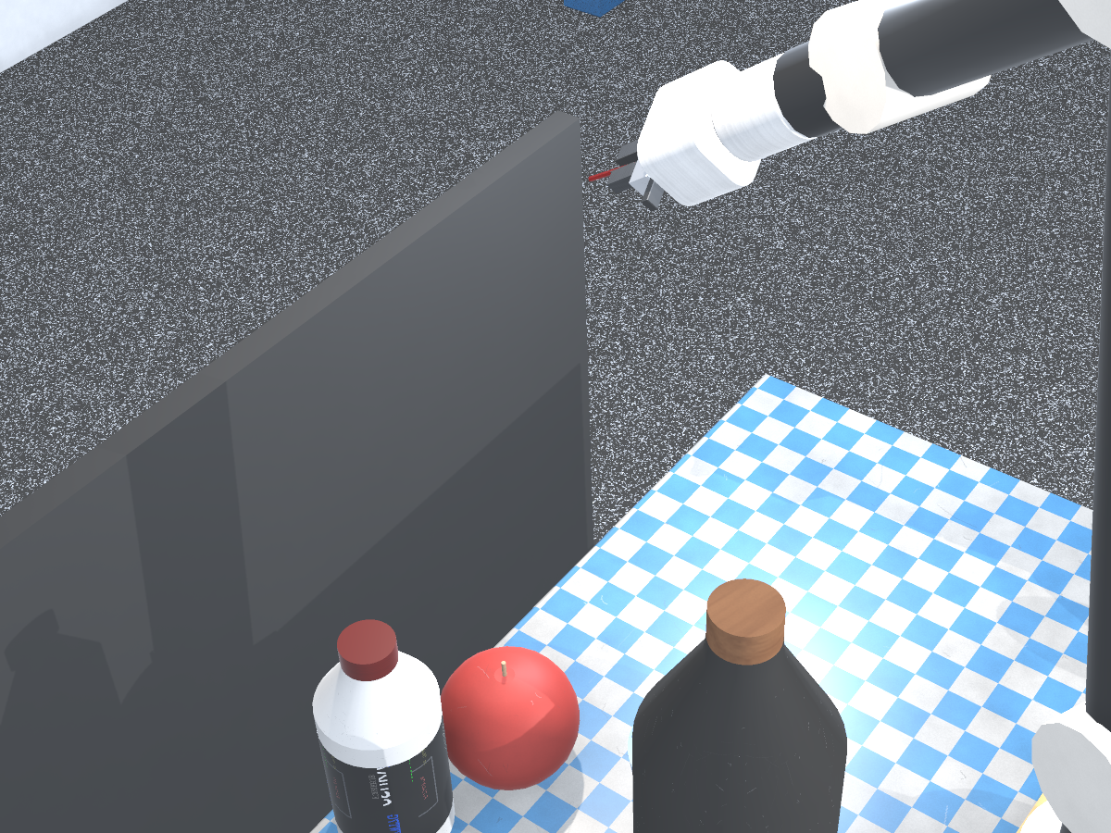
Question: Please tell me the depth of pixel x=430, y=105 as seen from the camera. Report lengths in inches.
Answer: Roughly 129.0 inches.

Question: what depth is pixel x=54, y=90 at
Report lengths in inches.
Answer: Pixel x=54, y=90 sits about 133.0 inches away.

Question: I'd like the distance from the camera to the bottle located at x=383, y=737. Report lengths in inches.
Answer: About 33.6 inches from the camera.

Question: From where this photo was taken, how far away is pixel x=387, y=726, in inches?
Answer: Approximately 33.6 inches.

